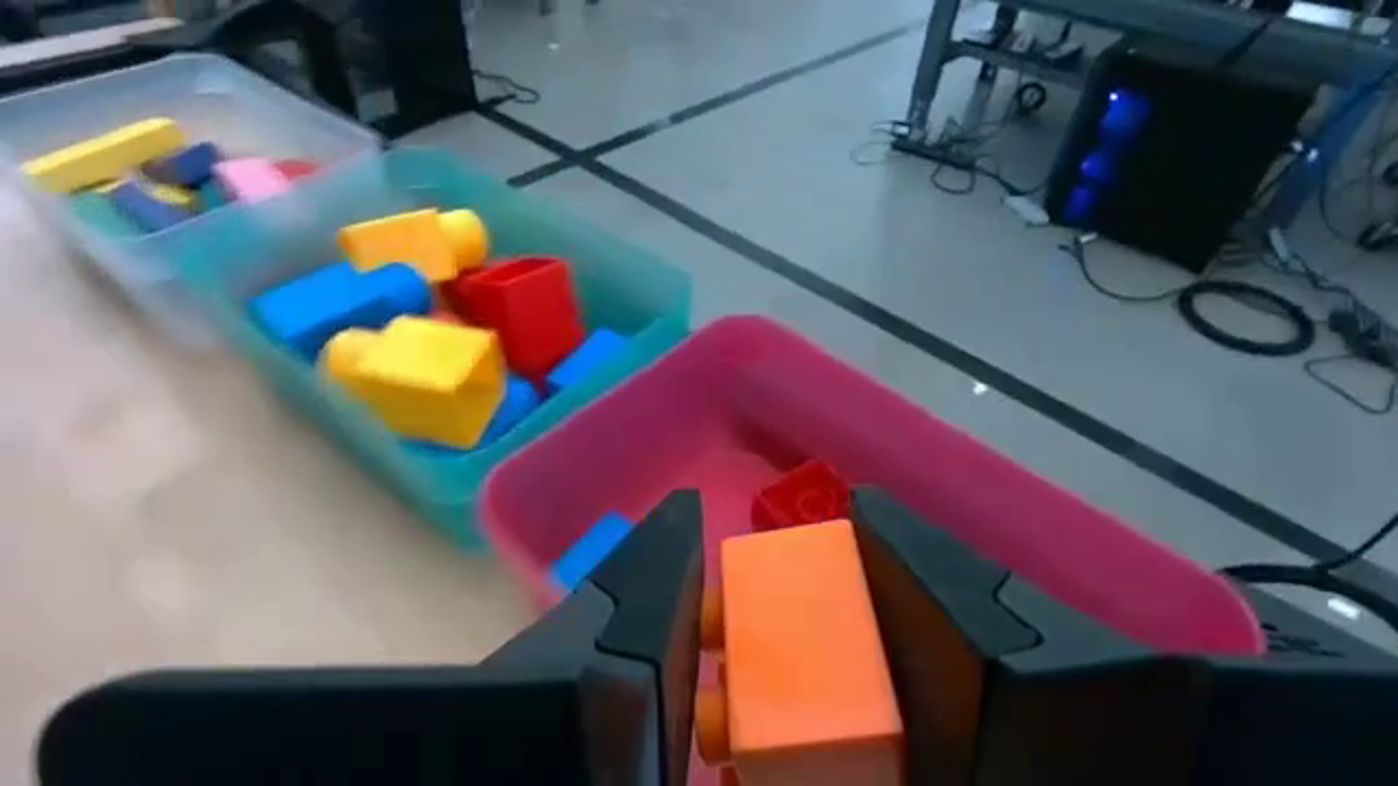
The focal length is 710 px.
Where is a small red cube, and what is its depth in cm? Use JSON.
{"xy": [809, 498], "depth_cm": 25.1}
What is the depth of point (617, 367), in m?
0.248
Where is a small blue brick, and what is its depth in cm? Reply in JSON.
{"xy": [182, 171], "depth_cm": 37.4}
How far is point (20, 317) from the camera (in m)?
0.335
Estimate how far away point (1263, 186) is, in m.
1.829
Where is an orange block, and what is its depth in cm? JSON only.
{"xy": [809, 728], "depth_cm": 7.5}
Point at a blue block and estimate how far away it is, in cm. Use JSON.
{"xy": [603, 527], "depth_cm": 22.8}
